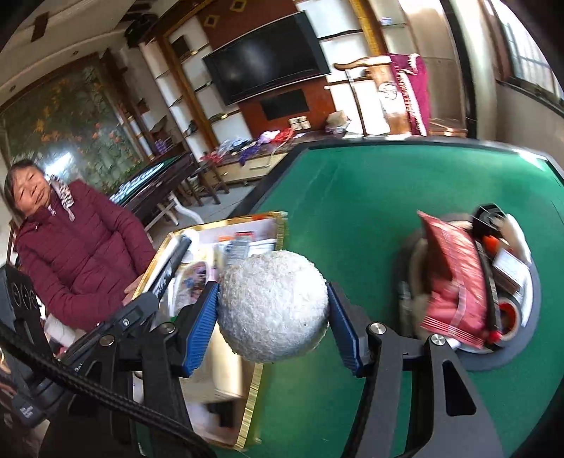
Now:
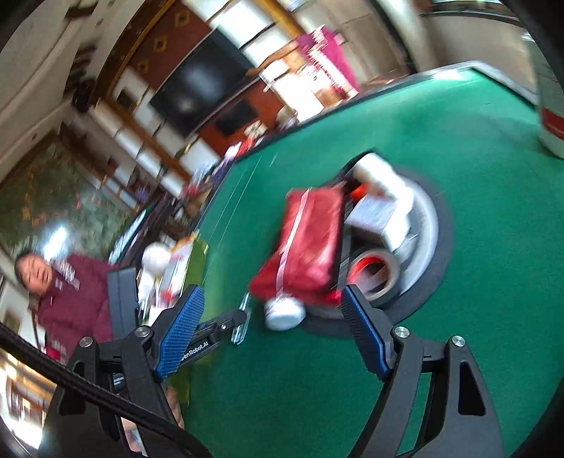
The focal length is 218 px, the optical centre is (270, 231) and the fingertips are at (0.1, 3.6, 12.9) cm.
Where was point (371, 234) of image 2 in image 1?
[510, 284]
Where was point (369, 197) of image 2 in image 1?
[504, 249]
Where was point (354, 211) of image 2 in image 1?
[498, 259]
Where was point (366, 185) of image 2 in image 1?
[501, 238]
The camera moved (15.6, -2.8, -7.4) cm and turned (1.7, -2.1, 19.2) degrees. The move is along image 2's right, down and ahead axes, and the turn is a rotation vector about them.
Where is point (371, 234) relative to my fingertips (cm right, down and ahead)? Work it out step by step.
Same point in image 1: (510, 284)
Lens distortion: too large to triangulate
Depth ≈ 17.0 cm
Right of the camera ≈ 8.5 cm
Down from the camera ≈ 0.3 cm
Offset = (right, down, depth) − fingertips = (8.5, 0.3, 17.0) − (0.1, 3.6, 12.9) = (8.4, -3.3, 4.1) cm
Between the fingers? no
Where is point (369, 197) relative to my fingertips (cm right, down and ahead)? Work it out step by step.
Same point in image 1: (504, 249)
Lens distortion: too large to triangulate
Depth ≈ 18.8 cm
Right of the camera ≈ 9.3 cm
Down from the camera ≈ -3.3 cm
Offset = (right, down, depth) − fingertips = (9.3, -3.3, 18.8) − (0.1, 3.6, 12.9) = (9.2, -6.9, 5.9) cm
Between the fingers? no
